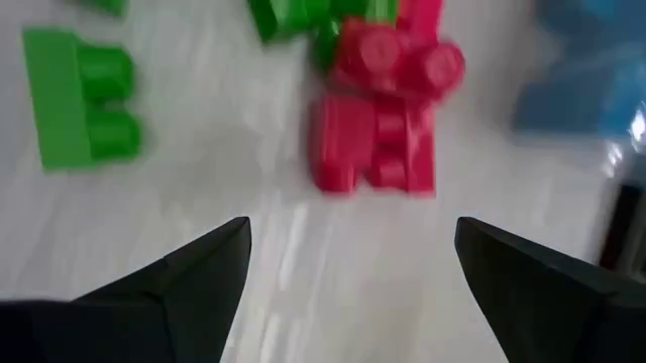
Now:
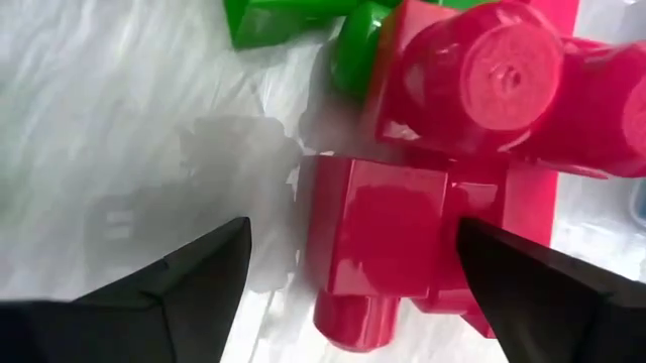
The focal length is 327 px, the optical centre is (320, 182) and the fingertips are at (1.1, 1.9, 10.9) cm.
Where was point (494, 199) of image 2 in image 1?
[402, 126]
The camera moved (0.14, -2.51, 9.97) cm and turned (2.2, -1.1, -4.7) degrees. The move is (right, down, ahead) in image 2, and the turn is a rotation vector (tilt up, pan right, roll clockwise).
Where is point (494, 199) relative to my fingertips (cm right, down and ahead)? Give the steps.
Same point in image 1: (402, 126)
Lens distortion: small
Corrected for the turn = (402, 126) rotated by (-2.2, 1.1, 4.7) degrees = (412, 146)
Parallax in x = 412 - 494 = -82 px
Pixels from centre = 412 - 320 = 92 px
Depth = (focal length · move right - pixels from centre · move ahead) / parallax = (327 · 0.14 - 92 · 9.97) / (-82) = (45.78 - 917.24) / (-82) = -871.46 / (-82) = 10.6 cm
Right of the camera = (x - centre x) · depth / focal length = (494 - 320) · 10.6 / 327 = 5.6 cm
Down from the camera = (y - centre y) · depth / focal length = (199 - 182) · 10.6 / 327 = 0.6 cm
Offset = (right, down, depth) - fingertips = (5.6, 0.6, 10.6) - (1.1, 1.9, 10.9) = (4.5, -1.3, -0.3) cm
If I closed now, would that point be between the fingertips? maybe
